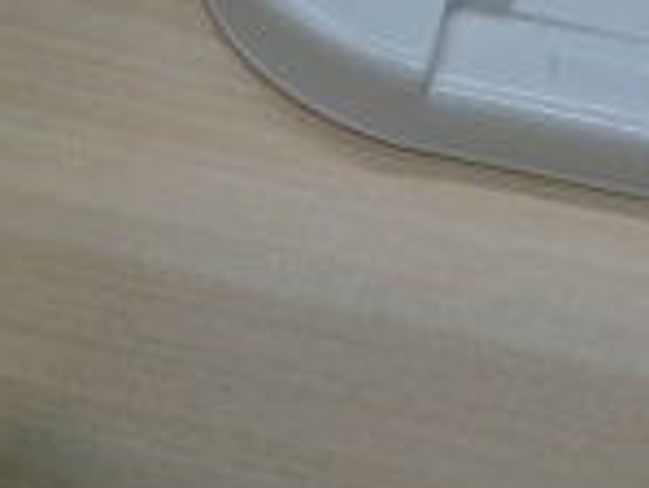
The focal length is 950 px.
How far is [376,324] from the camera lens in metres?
0.110

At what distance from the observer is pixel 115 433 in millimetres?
102

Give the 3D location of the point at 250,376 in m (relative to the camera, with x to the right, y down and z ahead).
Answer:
(-0.008, 0.015, 0.106)

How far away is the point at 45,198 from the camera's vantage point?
0.385 feet

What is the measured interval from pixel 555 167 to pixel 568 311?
1.9cm

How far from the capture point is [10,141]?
4.80 inches

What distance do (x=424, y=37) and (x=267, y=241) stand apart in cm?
3.1

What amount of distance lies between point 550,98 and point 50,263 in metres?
0.063

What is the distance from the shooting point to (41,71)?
0.128 meters

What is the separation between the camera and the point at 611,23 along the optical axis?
0.397ft

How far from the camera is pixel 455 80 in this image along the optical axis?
4.52 inches

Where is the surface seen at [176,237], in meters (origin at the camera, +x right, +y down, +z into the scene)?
(-0.018, -0.001, 0.115)

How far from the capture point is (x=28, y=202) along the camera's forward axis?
11.7 cm

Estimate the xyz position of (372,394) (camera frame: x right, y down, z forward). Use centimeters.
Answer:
(0.5, 1.7, 10.5)

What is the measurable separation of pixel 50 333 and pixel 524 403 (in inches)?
2.14

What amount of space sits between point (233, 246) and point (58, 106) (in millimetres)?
32

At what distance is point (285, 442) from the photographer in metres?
0.102
